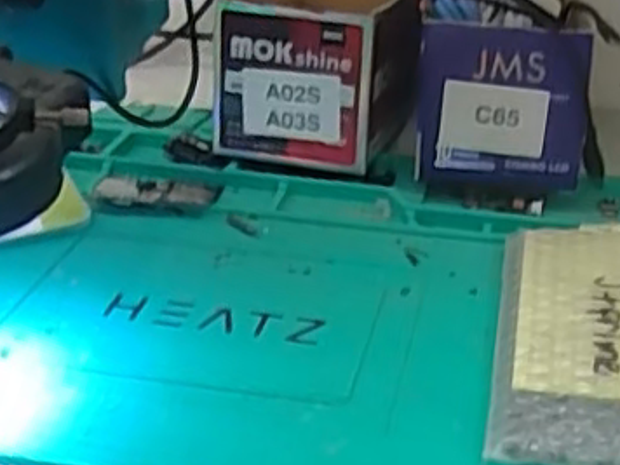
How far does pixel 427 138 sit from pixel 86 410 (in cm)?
25.7

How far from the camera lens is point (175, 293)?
514 millimetres

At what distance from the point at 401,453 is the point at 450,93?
0.242 meters

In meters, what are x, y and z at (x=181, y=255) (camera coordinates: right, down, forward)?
(-0.067, 0.012, 0.549)

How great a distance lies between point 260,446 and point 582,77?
0.283 m

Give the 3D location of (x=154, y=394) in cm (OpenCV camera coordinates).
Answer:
(-6.6, 6.8, 45.0)

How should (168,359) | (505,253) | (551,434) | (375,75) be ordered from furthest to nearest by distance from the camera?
(375,75)
(505,253)
(168,359)
(551,434)

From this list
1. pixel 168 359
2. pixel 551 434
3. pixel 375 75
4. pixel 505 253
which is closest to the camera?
pixel 551 434

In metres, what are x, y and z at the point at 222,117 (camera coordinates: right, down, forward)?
(-0.052, -0.068, 0.612)

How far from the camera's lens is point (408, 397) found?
443mm

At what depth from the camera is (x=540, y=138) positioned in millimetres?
575

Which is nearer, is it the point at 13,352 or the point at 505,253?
the point at 13,352

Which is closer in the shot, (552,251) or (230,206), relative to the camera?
(552,251)

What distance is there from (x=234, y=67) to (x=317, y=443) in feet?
0.867

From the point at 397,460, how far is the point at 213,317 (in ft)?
0.428

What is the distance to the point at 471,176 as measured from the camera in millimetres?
598

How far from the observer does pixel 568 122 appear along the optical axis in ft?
1.886

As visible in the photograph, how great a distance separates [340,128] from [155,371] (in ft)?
0.658

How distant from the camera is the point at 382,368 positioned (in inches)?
18.17

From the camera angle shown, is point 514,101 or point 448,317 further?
point 514,101

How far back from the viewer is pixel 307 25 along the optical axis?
0.589 m

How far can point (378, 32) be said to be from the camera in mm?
596

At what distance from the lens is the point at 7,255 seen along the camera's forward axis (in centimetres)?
55.4
